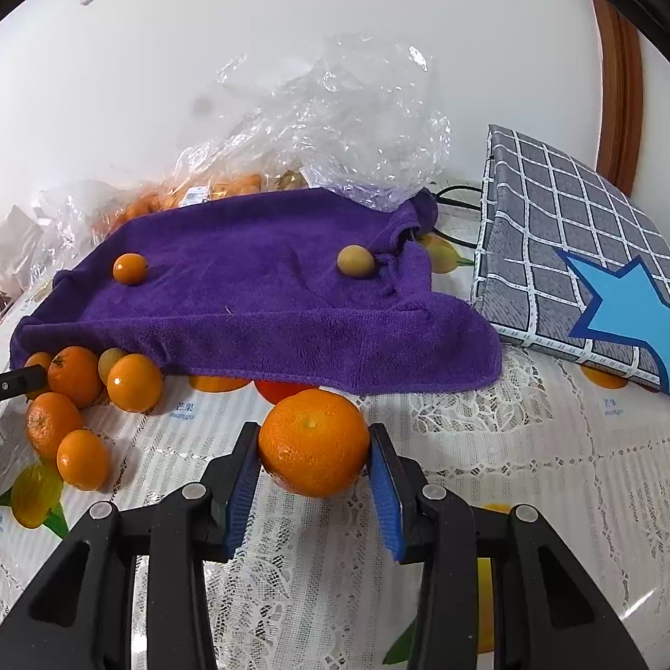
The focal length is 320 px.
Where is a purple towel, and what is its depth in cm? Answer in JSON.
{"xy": [243, 291], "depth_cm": 22.9}
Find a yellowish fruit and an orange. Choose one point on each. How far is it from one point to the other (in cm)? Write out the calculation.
Yellowish fruit: at (354, 261), depth: about 21.1 cm
Orange: at (314, 440), depth: about 10.1 cm
Difference across the image: about 9.4 cm
Depth difference = 21.1 - 10.1 = 11.0 cm
Straight-line distance = sqrt(difference across the image^2 + depth difference^2) = sqrt(9.4^2 + 11.0^2) = 14.5 cm
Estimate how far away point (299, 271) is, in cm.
23.6
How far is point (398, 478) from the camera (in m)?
0.08
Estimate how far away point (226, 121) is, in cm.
37.1
